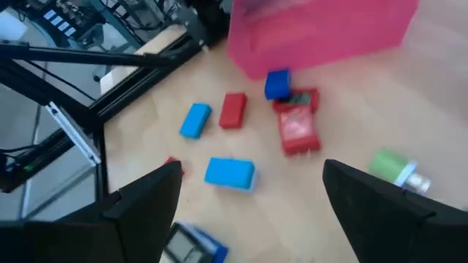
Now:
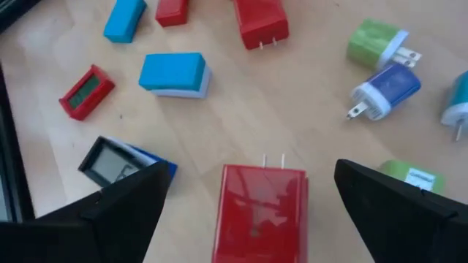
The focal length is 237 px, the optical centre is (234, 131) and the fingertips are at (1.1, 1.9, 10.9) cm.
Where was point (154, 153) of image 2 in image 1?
[211, 234]
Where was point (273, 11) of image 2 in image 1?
[308, 133]
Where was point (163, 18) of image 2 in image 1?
[224, 125]
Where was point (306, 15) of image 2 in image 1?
[336, 133]
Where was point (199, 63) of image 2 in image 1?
[250, 169]
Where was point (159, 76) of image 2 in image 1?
[220, 176]
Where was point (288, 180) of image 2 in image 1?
out of view
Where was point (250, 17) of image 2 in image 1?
[290, 135]
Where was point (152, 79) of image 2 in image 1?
[214, 178]
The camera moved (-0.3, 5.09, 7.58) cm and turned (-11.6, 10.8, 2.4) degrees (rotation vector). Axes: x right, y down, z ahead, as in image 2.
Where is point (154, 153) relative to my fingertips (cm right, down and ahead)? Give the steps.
Match in image 1: (211, 234)
Lens distortion: small
Without the rotation = (211, 234) rotated by (11.6, -10.8, -2.4) degrees = (171, 185)
Disparity in y = 185 - 153 = 32 px
Pixels from centre = 185 - 131 = 54 px
Depth = (focal length · move down - pixels from centre · move ahead) / disparity = (237 · 5.09 - 54 · 7.58) / 32 = (1206.33 - 409.32) / 32 = 797.01 / 32 = 24.9 cm
Right of the camera = (x - centre x) · depth / focal length = (154 - 234) · 24.9 / 237 = -8.4 cm
Down from the camera = (y - centre y) · depth / focal length = (153 - 131) · 24.9 / 237 = 2.3 cm
From the fingertips = (right, down, depth) - fingertips = (-8.4, 2.3, 24.9) - (1.1, 1.9, 10.9) = (-9.5, 0.4, 14.0) cm
Is that point where the fingertips would close? no
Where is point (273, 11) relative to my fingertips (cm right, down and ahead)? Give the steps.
Match in image 1: (308, 133)
Lens distortion: small
Without the rotation = (308, 133) rotated by (11.6, -10.8, -2.4) degrees = (261, 83)
Disparity in y = 83 - 11 = 72 px
Pixels from centre = 83 - 131 = -48 px
Depth = (focal length · move down - pixels from centre · move ahead) / disparity = (237 · 5.09 - (-48) · 7.58) / 72 = (1206.33 - (-363.84)) / 72 = 1570.17 / 72 = 21.8 cm
Right of the camera ≈ 3.6 cm
Down from the camera ≈ -11.2 cm
From the fingertips = (right, down, depth) - fingertips = (3.6, -11.2, 21.8) - (1.1, 1.9, 10.9) = (2.5, -13.1, 10.9) cm
Is that point where the fingertips would close? no
